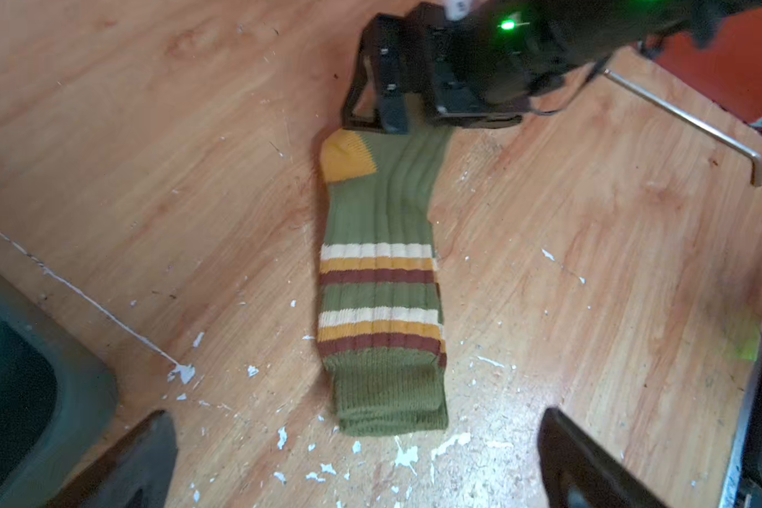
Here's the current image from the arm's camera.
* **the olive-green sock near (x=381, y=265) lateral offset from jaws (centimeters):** right 2.4
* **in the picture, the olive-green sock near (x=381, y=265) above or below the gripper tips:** above
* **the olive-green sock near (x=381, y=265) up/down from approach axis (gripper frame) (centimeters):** down 7.1
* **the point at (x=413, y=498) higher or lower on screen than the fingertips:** lower
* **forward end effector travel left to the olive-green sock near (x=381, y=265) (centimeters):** 17.7
